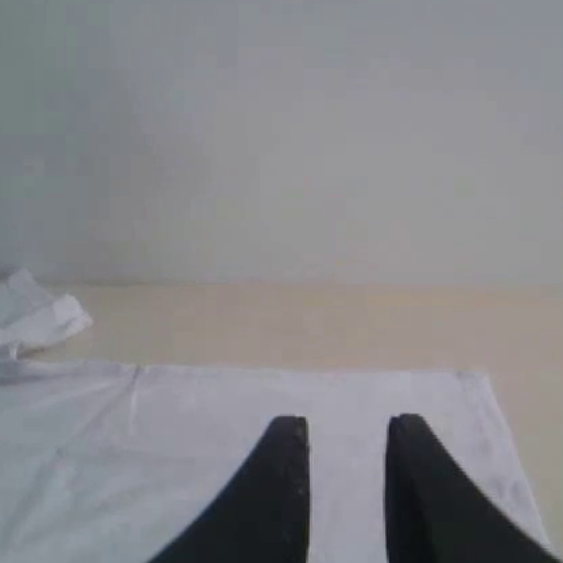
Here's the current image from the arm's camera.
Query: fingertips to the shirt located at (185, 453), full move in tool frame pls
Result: left: 10.7 centimetres; down: 19.6 centimetres; forward: 28.6 centimetres
